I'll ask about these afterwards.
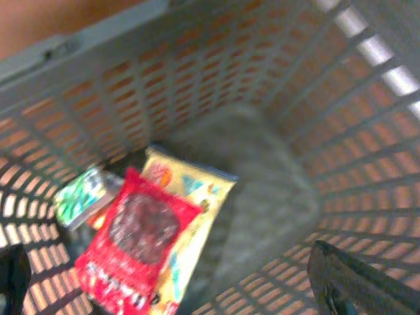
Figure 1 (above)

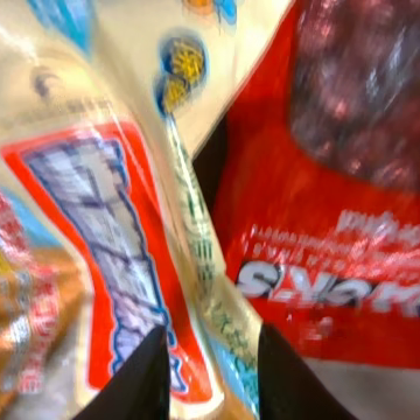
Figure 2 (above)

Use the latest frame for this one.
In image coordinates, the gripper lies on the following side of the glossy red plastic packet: left.
